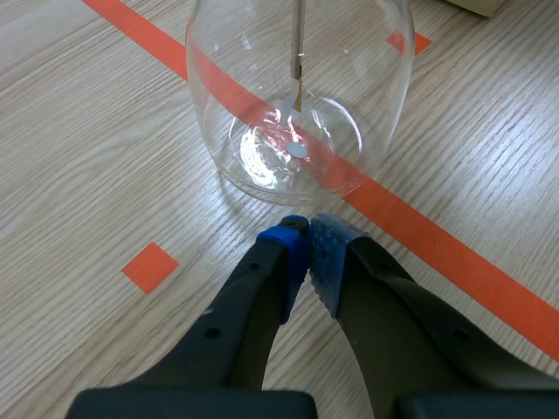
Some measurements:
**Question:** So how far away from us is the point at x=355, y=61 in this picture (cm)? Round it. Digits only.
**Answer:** 22

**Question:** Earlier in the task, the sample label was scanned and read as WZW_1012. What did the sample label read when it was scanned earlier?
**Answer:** WZW_1012

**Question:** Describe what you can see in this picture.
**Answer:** Two dark gripper fingers with blue tips are close together in front of a clear, rounded container with a thin rod in it, on a pale wooden surface marked with orange-red tape.

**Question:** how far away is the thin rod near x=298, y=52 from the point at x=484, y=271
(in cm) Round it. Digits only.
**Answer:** 13

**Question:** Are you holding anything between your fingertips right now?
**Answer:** No object is visible between my fingertips, which are closed together near the base of a clear container.

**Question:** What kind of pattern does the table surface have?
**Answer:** It has a light wood-grain pattern with fine streaks.

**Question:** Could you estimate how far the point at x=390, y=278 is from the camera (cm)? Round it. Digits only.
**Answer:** 8

